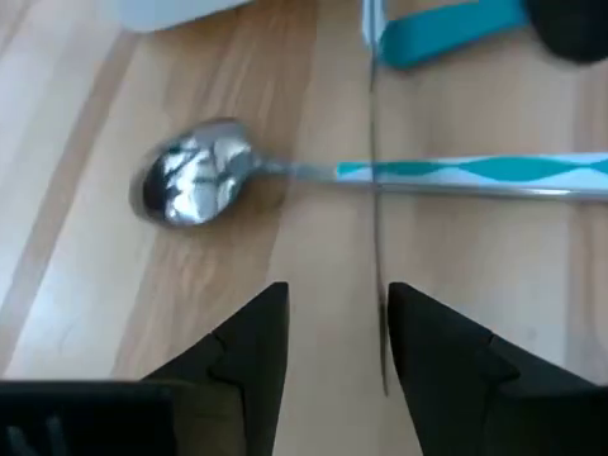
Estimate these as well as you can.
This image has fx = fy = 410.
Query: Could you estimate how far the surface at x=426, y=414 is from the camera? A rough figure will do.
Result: 8 cm.
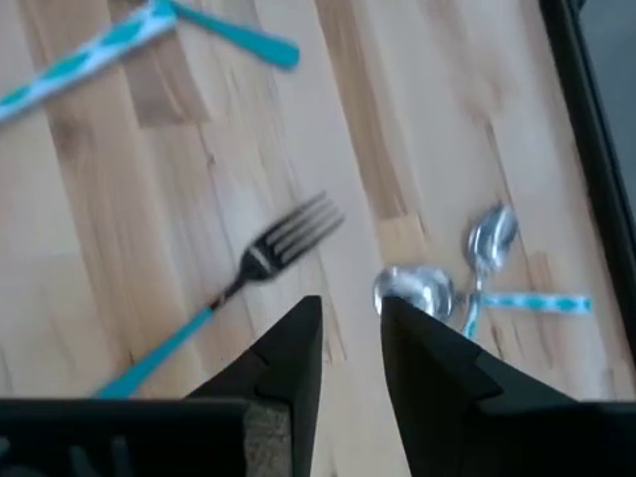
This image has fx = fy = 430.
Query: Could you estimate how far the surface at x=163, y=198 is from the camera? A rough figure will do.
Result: 24 cm.
